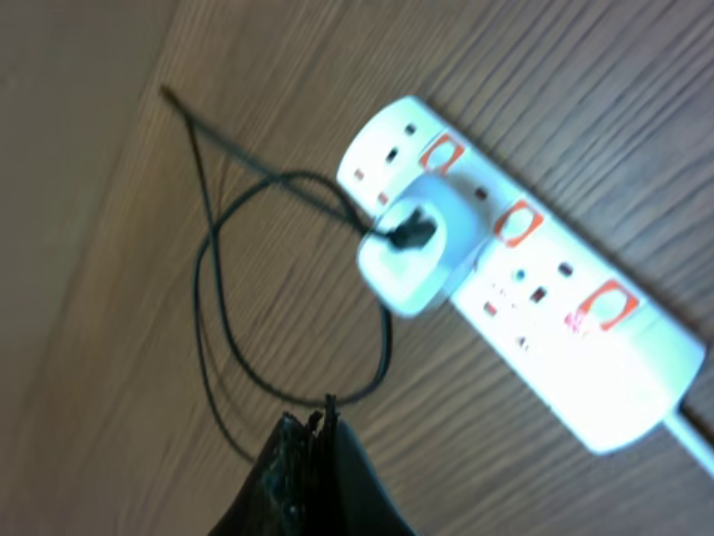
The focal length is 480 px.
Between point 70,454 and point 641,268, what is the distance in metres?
0.718

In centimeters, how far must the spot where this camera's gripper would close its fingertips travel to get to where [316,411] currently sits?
27.6

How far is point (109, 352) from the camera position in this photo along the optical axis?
0.548m

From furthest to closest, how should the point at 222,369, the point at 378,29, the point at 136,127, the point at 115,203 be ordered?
the point at 115,203
the point at 136,127
the point at 222,369
the point at 378,29

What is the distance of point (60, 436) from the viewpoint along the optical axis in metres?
0.658

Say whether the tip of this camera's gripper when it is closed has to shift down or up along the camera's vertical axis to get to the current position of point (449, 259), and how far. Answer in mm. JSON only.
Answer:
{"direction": "up", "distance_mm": 38}

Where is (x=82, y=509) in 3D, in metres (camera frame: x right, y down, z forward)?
(-0.376, 0.331, 0.634)

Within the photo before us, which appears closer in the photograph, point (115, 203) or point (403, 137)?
point (403, 137)

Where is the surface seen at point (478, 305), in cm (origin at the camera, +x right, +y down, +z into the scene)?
(6.2, 1.9, 25.3)

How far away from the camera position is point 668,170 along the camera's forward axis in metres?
0.223

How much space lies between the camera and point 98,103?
0.440 meters

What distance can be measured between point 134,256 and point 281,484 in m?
0.487

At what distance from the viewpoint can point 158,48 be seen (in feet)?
1.429

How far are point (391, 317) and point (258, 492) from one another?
0.829 feet

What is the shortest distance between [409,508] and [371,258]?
0.588ft

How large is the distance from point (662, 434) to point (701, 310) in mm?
61

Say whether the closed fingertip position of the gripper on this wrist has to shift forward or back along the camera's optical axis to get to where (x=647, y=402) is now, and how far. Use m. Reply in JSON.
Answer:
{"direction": "forward", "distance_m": 0.117}

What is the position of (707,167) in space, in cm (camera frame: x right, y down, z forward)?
(14.9, -4.3, 21.5)

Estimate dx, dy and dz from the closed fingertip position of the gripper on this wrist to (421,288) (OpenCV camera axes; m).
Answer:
(0.037, -0.025, 0.141)

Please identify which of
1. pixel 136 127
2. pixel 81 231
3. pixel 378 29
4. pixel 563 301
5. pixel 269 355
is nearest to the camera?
pixel 563 301

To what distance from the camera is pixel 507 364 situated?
0.273 m

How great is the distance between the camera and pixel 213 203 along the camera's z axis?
410 mm

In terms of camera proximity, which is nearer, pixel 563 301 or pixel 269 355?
pixel 563 301

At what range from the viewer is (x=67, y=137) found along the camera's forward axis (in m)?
0.447

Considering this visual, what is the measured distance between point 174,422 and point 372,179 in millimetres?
344

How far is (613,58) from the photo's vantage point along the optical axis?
23.0 centimetres

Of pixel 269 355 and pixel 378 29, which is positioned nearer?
pixel 378 29
